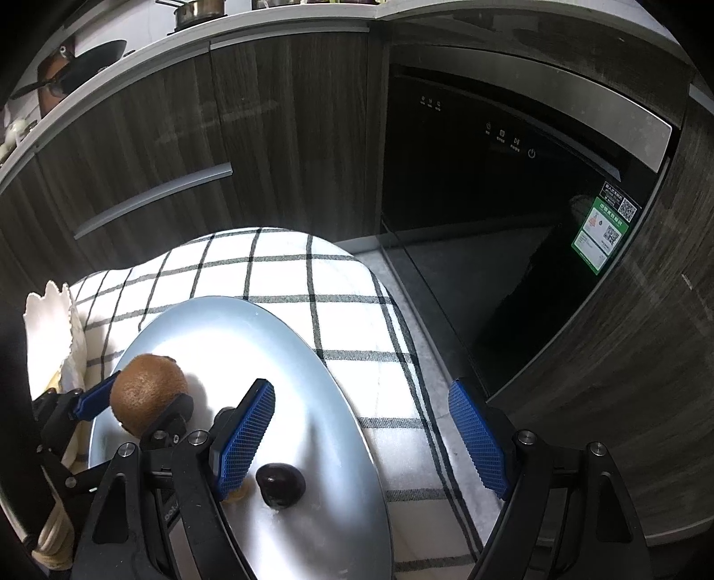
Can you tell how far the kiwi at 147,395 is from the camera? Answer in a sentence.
The camera is separated from the kiwi at 147,395 by 13 cm.

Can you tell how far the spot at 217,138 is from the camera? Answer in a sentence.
The camera is separated from the spot at 217,138 by 51 cm.

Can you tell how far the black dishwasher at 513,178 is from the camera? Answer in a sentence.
The camera is separated from the black dishwasher at 513,178 by 29 cm.

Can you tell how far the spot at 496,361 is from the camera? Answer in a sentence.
The camera is separated from the spot at 496,361 by 43 cm.

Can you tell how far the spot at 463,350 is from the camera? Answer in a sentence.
The camera is separated from the spot at 463,350 by 53 cm.

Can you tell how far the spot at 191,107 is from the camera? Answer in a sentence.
The camera is separated from the spot at 191,107 by 42 cm.

